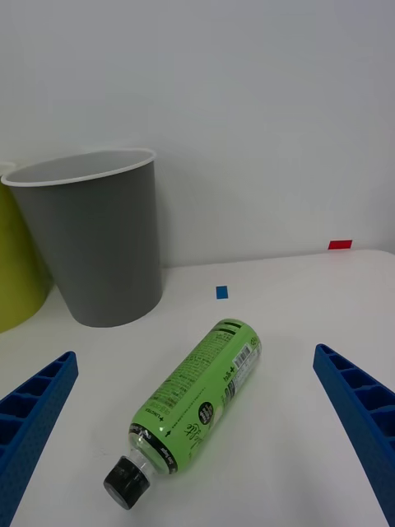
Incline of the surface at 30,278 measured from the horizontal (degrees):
87
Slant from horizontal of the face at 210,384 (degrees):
41
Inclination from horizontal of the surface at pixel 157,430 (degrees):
22
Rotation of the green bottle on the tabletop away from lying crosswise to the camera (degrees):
56
